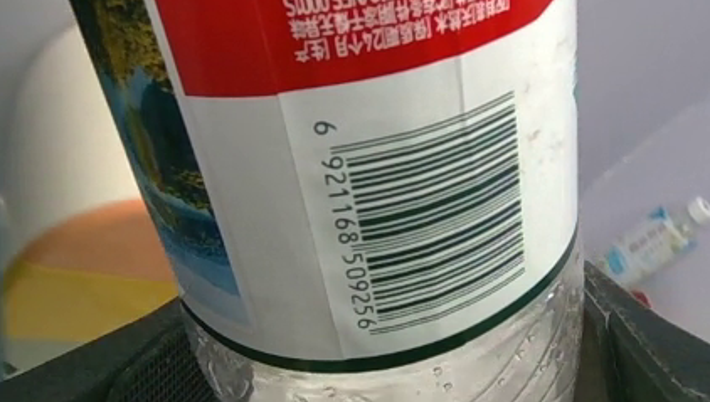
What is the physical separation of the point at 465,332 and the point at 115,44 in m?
0.05

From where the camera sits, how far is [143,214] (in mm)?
408

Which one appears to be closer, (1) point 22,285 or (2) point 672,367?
(2) point 672,367

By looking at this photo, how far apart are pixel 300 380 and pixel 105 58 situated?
0.04m

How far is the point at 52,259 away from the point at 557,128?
1.275 feet

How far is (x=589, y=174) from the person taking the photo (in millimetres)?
1002

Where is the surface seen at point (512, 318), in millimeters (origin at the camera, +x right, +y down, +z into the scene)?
(20, 15, 91)

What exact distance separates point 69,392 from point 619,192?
3.282 feet

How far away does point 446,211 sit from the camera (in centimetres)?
7.9

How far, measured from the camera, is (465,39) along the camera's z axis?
7.0 centimetres

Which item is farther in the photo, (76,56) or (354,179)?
(76,56)

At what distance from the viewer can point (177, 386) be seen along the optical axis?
10.3 cm

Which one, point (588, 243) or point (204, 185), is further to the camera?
point (588, 243)

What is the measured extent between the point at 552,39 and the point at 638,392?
44 mm

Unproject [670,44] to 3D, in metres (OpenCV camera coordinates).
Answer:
(0.347, -0.172, 0.763)

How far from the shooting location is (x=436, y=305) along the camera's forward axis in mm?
85

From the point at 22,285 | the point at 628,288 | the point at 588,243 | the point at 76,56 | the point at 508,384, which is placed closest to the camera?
the point at 508,384

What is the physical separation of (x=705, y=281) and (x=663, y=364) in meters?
0.90

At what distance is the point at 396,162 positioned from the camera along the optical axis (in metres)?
0.07

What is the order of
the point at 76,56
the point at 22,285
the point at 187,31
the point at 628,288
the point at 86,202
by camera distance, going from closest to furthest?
the point at 187,31
the point at 86,202
the point at 22,285
the point at 76,56
the point at 628,288

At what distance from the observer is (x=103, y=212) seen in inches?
15.97

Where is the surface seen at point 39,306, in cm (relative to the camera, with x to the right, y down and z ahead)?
(-18.4, 6.2, 45.5)

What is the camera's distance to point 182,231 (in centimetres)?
8.7
